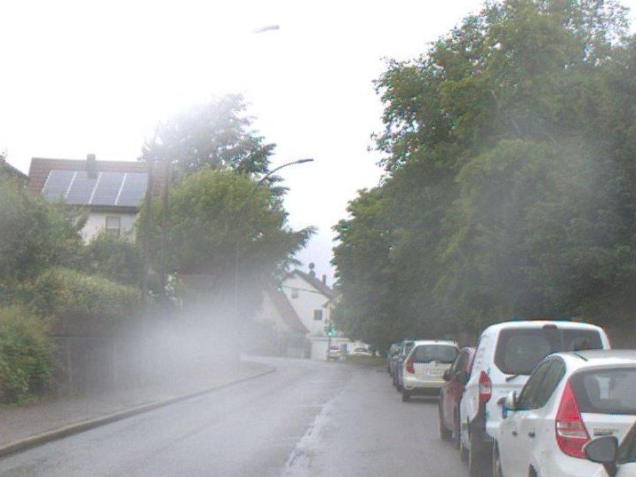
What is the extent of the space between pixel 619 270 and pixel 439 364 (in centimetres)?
1409

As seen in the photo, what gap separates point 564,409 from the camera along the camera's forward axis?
10.5 meters

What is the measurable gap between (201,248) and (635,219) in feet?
171

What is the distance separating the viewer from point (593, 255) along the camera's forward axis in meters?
25.1

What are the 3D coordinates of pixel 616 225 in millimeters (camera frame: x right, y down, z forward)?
(4906, -196, 24339)

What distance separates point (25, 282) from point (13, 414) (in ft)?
21.1

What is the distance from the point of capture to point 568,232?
26875 mm

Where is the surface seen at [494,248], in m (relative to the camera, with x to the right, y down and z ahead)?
(4.94, 0.29, 41.10)

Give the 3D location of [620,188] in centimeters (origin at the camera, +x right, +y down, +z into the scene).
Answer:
(493, -76, 2420)

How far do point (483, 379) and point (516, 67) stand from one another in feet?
114

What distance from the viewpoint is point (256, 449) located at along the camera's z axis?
66.8 feet

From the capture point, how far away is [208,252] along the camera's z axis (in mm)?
76127

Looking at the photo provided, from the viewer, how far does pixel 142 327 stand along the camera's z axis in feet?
134

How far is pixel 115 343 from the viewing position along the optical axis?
38.1m

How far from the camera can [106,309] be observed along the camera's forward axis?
37.4 m

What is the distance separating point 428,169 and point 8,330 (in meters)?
52.8

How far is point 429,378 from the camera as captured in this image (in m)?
38.2
